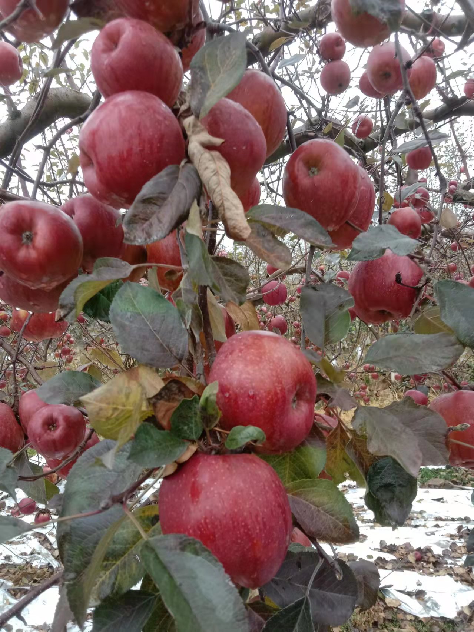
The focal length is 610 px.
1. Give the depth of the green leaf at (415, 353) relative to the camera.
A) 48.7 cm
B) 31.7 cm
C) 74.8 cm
A) 48.7 cm
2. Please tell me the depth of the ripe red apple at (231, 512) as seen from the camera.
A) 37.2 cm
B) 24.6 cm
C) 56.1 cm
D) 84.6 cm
A) 37.2 cm
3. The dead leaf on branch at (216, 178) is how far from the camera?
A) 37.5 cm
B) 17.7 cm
A) 37.5 cm
